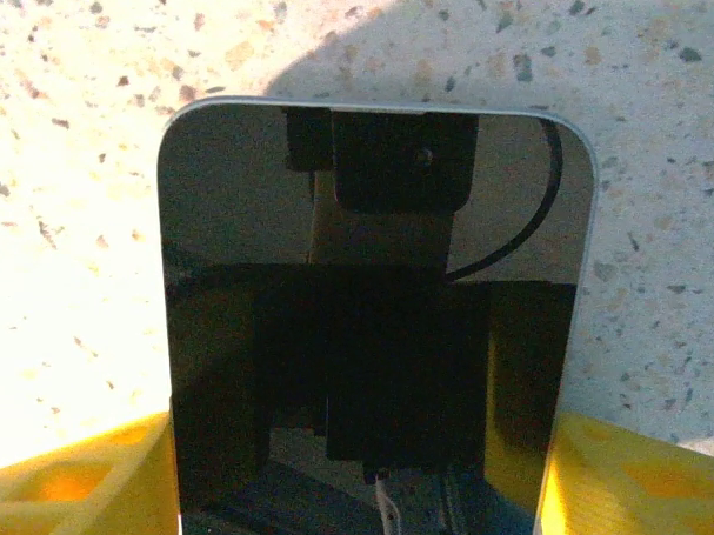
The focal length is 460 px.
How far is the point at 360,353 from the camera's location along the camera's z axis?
0.080 m

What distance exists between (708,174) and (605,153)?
0.063ft

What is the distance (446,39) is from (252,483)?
0.088 metres

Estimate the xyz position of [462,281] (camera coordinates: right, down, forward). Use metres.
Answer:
(0.018, 0.002, 0.077)

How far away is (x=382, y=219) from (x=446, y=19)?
3.6cm

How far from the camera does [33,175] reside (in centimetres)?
8.5

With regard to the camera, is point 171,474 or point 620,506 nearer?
point 620,506

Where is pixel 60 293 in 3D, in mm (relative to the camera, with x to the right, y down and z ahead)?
(-59, 5, 90)

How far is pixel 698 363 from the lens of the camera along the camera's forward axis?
3.56 inches

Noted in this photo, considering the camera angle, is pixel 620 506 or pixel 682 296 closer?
pixel 620 506

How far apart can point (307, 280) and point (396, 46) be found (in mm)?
43

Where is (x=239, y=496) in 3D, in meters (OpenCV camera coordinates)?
(-0.023, 0.044, 0.088)

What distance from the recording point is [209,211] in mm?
74

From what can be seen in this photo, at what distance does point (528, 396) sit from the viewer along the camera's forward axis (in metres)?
0.081

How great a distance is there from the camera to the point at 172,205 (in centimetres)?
7.4

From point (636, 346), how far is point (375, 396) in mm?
53

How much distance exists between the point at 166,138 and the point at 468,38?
5.3cm

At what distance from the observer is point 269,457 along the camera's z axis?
86 millimetres

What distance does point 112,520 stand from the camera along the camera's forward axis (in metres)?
0.064

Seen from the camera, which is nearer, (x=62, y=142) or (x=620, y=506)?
(x=620, y=506)

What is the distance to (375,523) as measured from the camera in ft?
0.295
